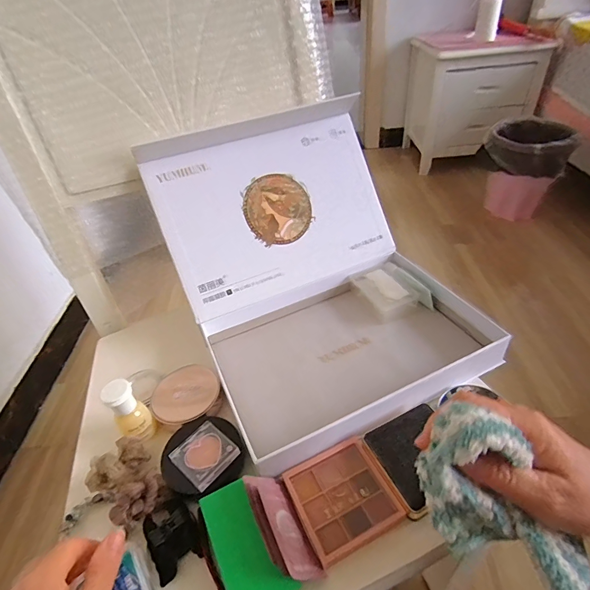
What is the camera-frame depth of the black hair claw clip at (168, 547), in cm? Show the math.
Edges: (151, 512), (174, 578)
True size parallel to the image plane ≈ 5.7 cm
Apparent size = √((174 - 151)² + (578 - 512)²) = 70 px
Focal length ≈ 370 px
Depth = focal length × true size / apparent size = 370 × 5.7 / 70 = 30.1 cm
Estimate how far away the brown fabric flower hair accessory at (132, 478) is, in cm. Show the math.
Edges: (106, 452), (150, 513)
True size parallel to the image plane ≈ 6.6 cm
Apparent size = √((150 - 106)² + (513 - 452)²) = 75 px
Depth = focal length × true size / apparent size = 370 × 6.6 / 75 = 32.6 cm
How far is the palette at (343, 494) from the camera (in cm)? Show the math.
Edges: (314, 457), (368, 543)
True size parallel to the image plane ≈ 8.7 cm
Apparent size = √((368 - 314)² + (543 - 457)²) = 102 px
Depth = focal length × true size / apparent size = 370 × 8.7 / 102 = 31.6 cm
